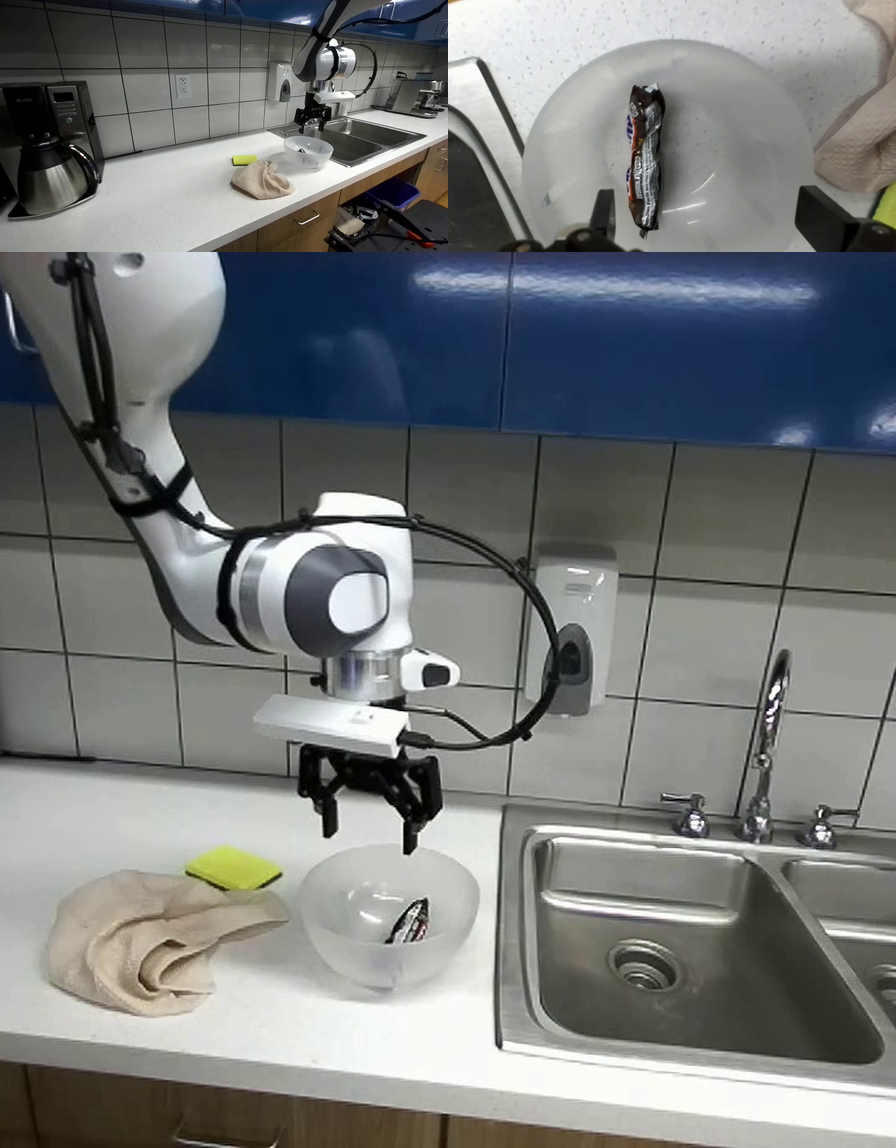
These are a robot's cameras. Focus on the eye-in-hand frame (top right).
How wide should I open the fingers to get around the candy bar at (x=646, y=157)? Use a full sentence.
The candy bar at (x=646, y=157) is approximately 1.0 inches in width.

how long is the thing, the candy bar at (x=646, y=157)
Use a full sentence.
A ruler laid along the candy bar at (x=646, y=157) would read about 5.3 inches.

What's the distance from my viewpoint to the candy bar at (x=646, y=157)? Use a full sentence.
From the look of it, the candy bar at (x=646, y=157) is 11.4 inches from the camera.

